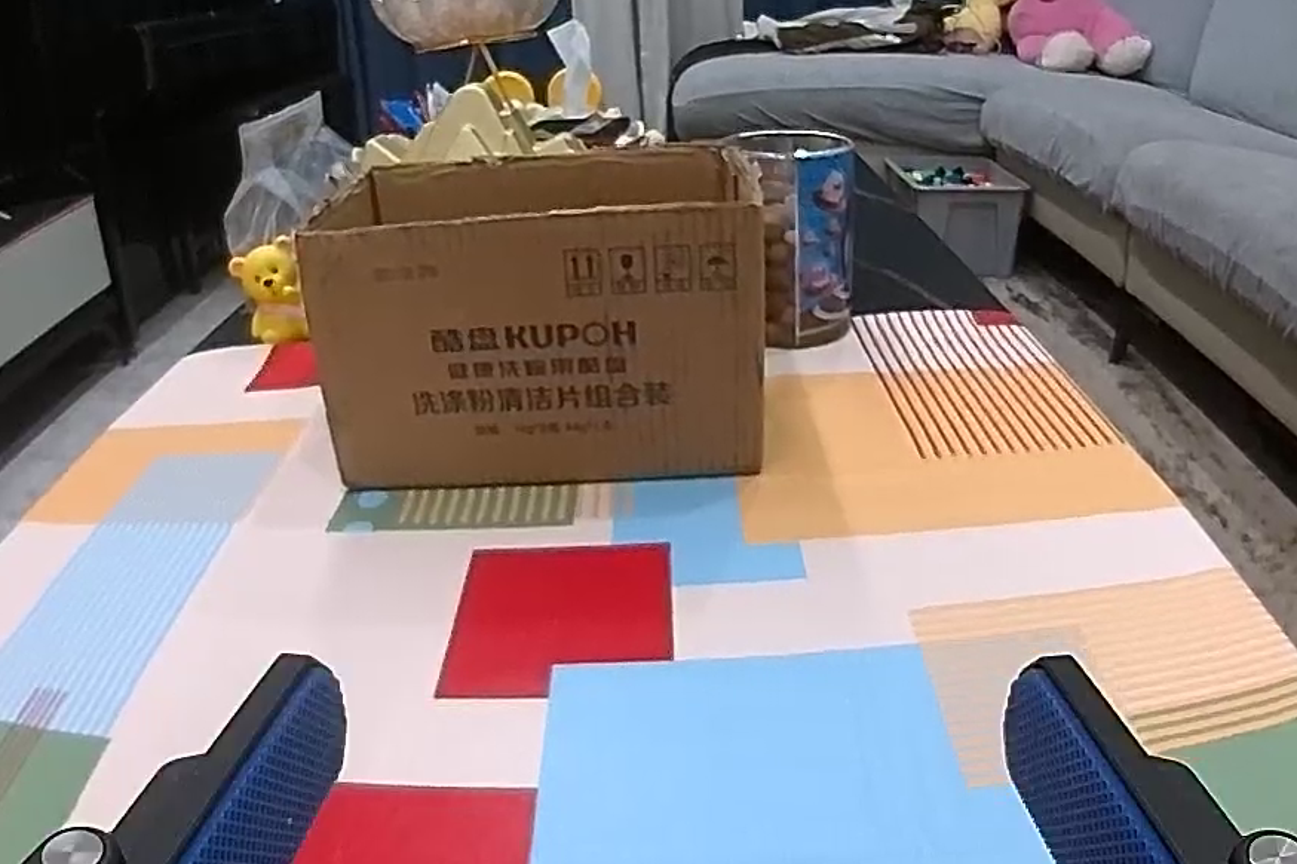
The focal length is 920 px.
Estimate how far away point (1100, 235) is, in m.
1.529
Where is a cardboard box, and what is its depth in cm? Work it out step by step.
Pixel: (533, 321)
Endpoints: (311, 329), (761, 307)
Apparent size = √((761 − 311)² + (329 − 307)²) = 451 px
True size ≈ 22.9 cm
Depth = focal length × true size / apparent size = 920 × 22.9 / 451 = 46.7 cm
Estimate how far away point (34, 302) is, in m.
1.450
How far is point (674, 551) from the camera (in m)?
0.434
